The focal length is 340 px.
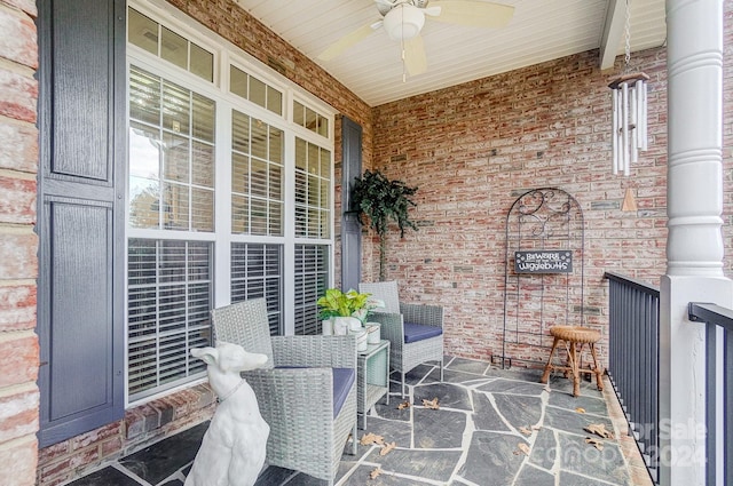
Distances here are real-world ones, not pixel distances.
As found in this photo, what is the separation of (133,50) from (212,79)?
63cm

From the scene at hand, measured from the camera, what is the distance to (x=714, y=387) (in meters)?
1.34

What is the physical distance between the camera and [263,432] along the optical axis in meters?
1.53

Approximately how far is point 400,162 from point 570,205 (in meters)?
2.15

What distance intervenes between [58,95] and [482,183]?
3.83 metres

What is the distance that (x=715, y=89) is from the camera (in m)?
1.37

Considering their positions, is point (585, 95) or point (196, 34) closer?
point (196, 34)

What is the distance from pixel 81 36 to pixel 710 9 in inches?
121

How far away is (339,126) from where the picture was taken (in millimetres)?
4309

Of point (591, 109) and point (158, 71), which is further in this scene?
point (591, 109)

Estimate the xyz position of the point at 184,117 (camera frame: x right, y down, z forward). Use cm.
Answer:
(-141, -98, 265)

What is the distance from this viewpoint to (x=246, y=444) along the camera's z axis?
4.74 ft

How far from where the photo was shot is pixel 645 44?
3.33 meters

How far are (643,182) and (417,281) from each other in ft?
8.57

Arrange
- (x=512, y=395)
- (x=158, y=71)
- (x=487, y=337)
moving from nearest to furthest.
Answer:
(x=158, y=71) < (x=512, y=395) < (x=487, y=337)

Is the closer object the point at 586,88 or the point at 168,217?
the point at 168,217

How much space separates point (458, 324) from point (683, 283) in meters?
2.94

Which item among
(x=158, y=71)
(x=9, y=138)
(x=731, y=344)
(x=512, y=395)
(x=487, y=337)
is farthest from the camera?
(x=487, y=337)

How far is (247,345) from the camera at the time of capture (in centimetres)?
216

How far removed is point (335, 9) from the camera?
299 centimetres

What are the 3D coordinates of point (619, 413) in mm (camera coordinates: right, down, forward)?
(2035, 1375, 2750)

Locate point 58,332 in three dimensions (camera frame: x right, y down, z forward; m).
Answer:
(-1.65, 0.48, 1.83)

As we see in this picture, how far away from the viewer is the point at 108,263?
2047 millimetres
